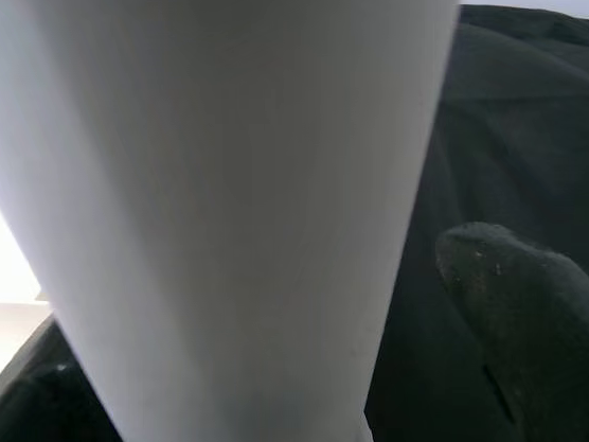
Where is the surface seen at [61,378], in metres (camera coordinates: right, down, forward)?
(-0.034, 0.023, 0.063)

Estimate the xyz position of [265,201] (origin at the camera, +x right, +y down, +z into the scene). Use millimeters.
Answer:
(-4, -2, 52)

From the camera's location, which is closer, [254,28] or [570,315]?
[254,28]

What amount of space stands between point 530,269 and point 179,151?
5.9 cm

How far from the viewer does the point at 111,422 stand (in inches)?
2.68

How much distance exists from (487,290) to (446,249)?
0.016 meters

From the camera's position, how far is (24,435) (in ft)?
0.193

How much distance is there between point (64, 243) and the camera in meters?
0.055

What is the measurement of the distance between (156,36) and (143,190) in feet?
0.056

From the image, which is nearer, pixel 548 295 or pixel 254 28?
pixel 254 28

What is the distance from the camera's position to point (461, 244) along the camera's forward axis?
0.292ft

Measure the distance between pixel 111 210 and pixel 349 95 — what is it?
0.031 metres

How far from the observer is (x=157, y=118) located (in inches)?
1.79

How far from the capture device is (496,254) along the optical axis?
0.260 feet

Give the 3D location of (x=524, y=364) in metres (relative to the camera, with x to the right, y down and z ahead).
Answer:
(0.037, 0.023, 0.071)

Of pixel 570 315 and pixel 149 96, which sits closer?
pixel 149 96

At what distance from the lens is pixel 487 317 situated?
0.257 ft

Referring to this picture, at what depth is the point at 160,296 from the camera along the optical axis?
0.188 ft

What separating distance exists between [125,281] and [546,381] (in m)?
0.063

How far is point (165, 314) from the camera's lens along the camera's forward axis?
2.33 inches
